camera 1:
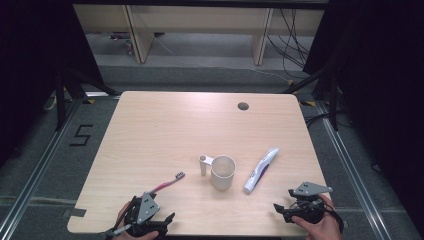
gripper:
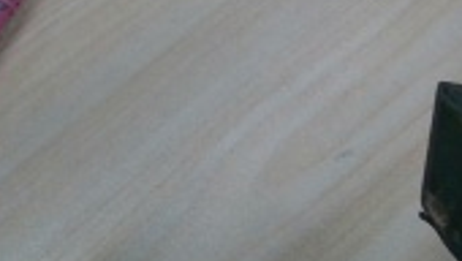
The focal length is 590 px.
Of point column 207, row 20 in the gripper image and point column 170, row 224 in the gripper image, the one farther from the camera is point column 207, row 20 in the gripper image.
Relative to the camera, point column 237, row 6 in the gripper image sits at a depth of 6.3 inches.
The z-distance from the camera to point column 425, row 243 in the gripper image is 5.2 inches.
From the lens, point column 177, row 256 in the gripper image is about 5.2 inches away.
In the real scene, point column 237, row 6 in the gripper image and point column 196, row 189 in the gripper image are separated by 2.1 inches, point to point.
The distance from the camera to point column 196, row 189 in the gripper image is 5.5 inches.
